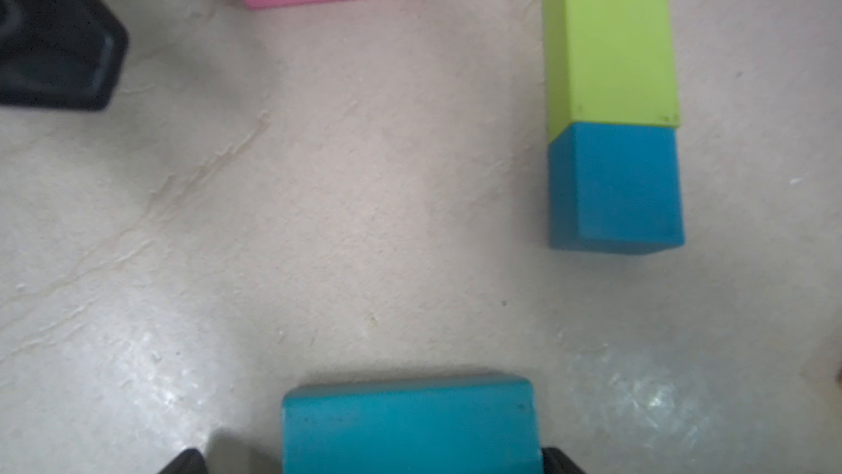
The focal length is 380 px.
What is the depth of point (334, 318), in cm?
10.7
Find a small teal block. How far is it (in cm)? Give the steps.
Pixel: (416, 454)
Edge pixels: (283, 464), (540, 448)
Size in pixels = sqrt((540 - 283)^2 + (464 - 448)^2) = 257 px
Real size: about 6.1 cm
Distance from the camera = focal length * real size / size in pixels = 380 * 6.1 / 257 = 9.0 cm
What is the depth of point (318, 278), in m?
0.11
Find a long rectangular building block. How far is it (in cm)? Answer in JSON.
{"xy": [609, 52], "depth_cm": 10.5}
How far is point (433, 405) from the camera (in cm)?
9.1
